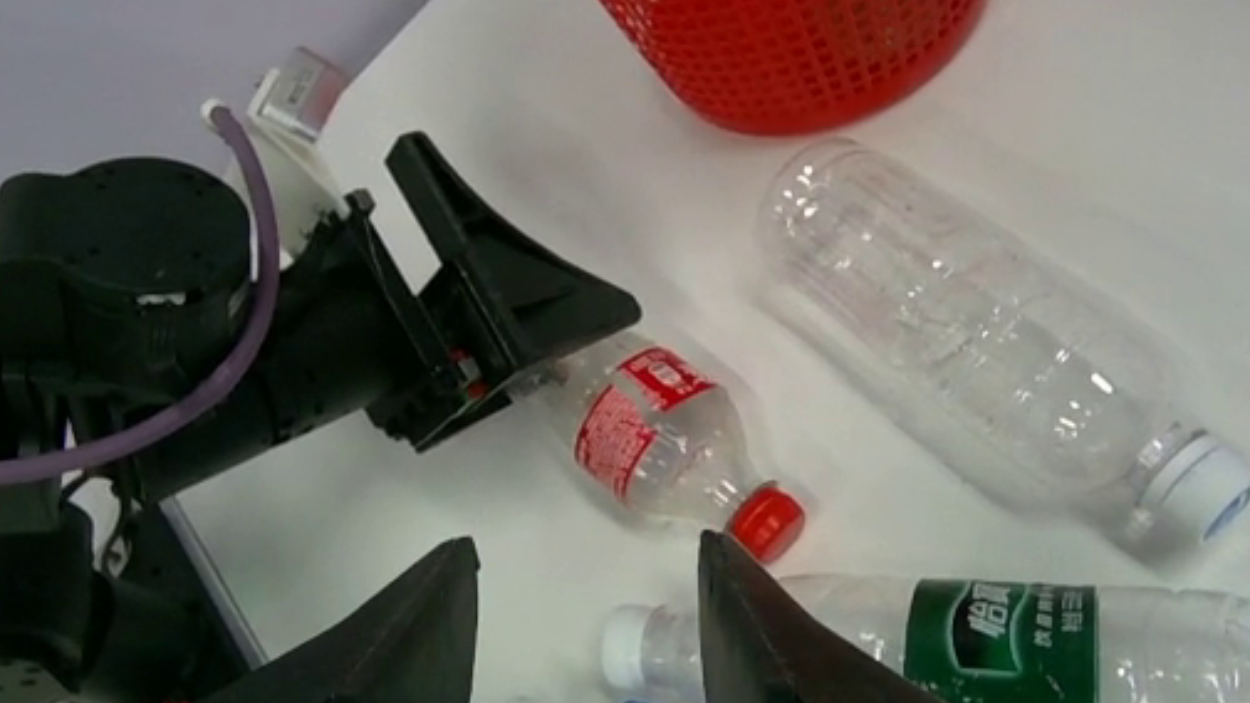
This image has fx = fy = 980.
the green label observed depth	289 mm
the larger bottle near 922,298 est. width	82 mm
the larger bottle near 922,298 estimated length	217 mm
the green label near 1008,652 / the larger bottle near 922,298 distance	150 mm
